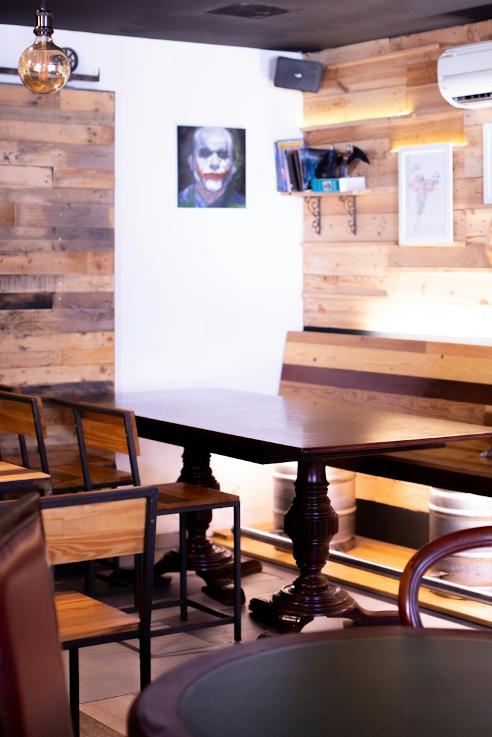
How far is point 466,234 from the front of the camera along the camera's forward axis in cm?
560

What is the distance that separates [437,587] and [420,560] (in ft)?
9.06

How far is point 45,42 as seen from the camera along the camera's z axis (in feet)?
12.0

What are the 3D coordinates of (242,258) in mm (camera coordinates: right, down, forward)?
(-19, -634, 6406)

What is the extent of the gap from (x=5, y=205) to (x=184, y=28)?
1299 millimetres

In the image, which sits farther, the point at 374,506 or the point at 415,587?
the point at 374,506

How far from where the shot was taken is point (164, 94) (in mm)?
6074

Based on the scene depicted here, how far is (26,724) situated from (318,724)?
1.30ft

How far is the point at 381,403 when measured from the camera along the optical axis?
5878 millimetres

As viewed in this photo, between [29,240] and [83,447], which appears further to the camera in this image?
[29,240]

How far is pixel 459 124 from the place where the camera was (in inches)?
219

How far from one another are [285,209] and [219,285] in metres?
0.62

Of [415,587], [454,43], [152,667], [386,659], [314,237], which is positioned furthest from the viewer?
[314,237]

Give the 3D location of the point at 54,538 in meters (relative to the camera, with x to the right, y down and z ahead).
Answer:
(-0.47, 0.41, 2.75)

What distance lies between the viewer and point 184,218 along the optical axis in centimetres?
618

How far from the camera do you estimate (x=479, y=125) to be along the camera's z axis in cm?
547

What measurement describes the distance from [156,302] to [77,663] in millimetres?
3469

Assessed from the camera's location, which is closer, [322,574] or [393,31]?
[322,574]

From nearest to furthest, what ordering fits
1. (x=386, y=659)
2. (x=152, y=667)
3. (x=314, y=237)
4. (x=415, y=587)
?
(x=386, y=659), (x=415, y=587), (x=152, y=667), (x=314, y=237)

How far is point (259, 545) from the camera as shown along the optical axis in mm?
6074

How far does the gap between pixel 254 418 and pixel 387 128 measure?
86.3 inches

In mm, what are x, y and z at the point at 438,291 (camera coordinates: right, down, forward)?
(1000, -399, 5774)

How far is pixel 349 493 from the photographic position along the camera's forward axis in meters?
5.76
